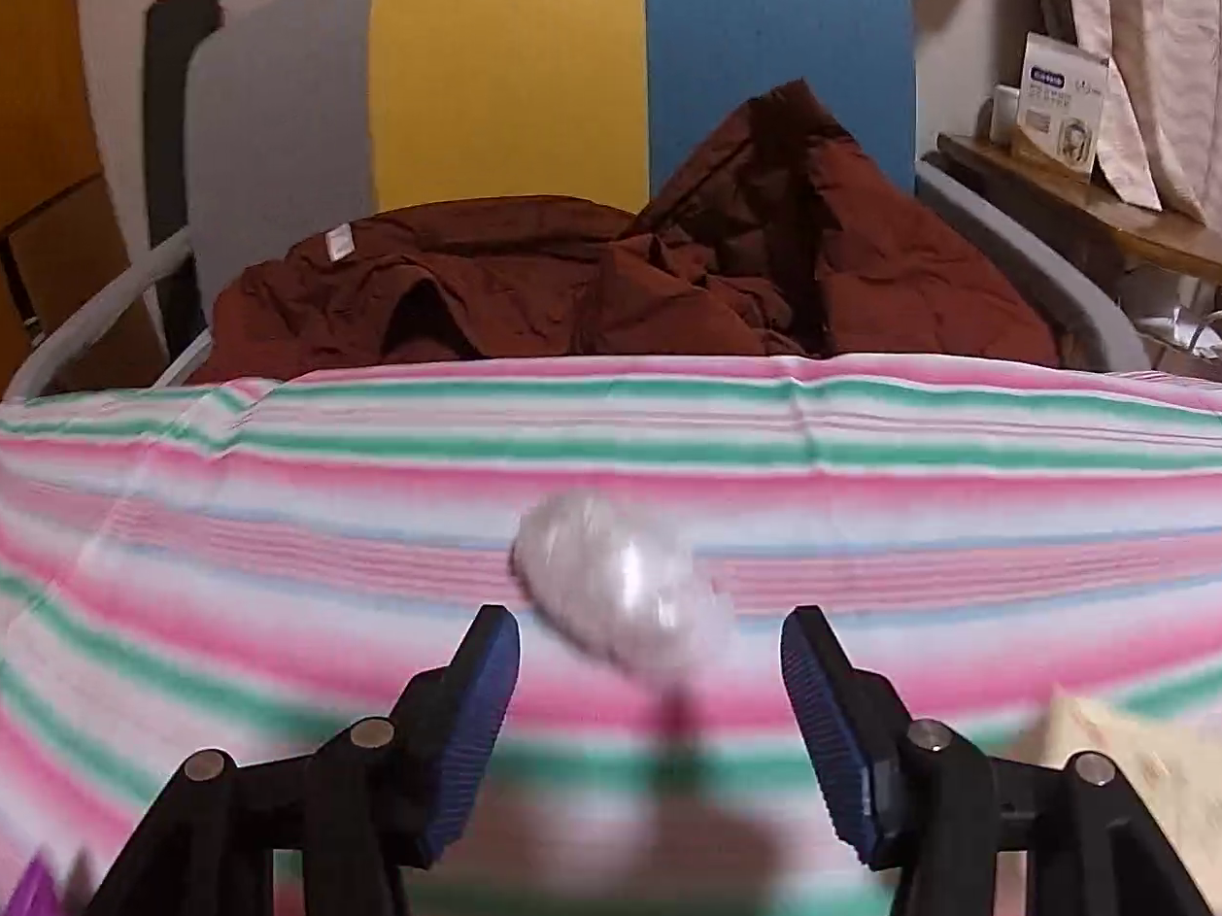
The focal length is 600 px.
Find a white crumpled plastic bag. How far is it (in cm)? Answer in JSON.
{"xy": [624, 588], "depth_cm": 16.3}
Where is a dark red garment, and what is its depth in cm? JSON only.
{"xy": [624, 277], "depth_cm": 40.9}
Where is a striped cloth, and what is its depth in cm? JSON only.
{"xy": [274, 520], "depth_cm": 21.4}
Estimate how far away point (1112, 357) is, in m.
0.372
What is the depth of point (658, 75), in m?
0.632
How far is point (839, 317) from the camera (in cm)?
50.7
